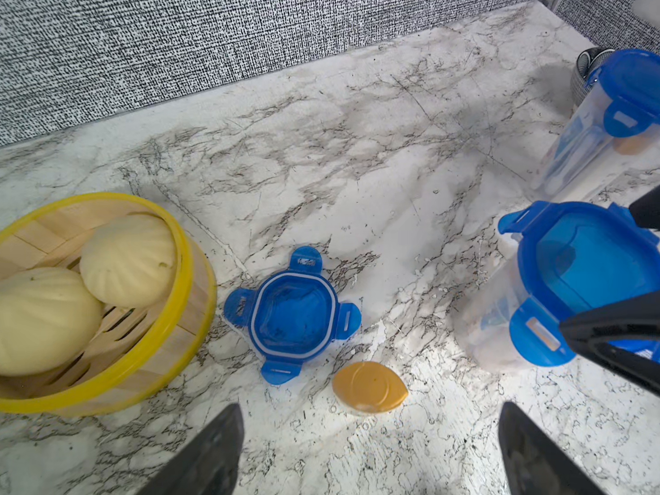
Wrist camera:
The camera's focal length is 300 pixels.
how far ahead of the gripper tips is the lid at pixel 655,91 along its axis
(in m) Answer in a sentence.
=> Along where the gripper points, the separation between its tips and the lid at pixel 655,91 is 0.210 meters.
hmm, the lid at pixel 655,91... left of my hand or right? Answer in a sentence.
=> For alignment with the lid at pixel 655,91, the direction of travel is right.
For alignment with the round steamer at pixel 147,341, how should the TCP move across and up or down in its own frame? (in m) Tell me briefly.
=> It's 0.152 meters to the left and 0.062 meters down.
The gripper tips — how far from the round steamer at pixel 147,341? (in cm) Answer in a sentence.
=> The round steamer at pixel 147,341 lies roughly 19.0 centimeters from the fingertips.
